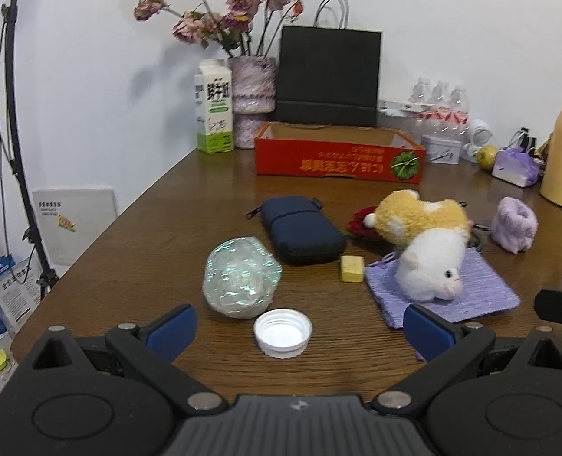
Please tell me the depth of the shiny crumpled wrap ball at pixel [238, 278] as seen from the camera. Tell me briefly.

Somewhere near 9.2 inches.

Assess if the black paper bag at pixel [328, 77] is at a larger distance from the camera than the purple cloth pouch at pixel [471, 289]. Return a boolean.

True

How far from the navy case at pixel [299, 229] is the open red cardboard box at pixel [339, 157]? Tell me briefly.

I'd say 11.2 inches.

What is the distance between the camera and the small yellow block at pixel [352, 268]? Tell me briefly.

I'd estimate 12.2 inches.

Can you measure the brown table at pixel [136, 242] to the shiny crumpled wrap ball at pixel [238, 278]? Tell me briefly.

Approximately 8.1 inches.

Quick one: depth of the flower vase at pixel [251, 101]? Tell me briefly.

29.7 inches or so.

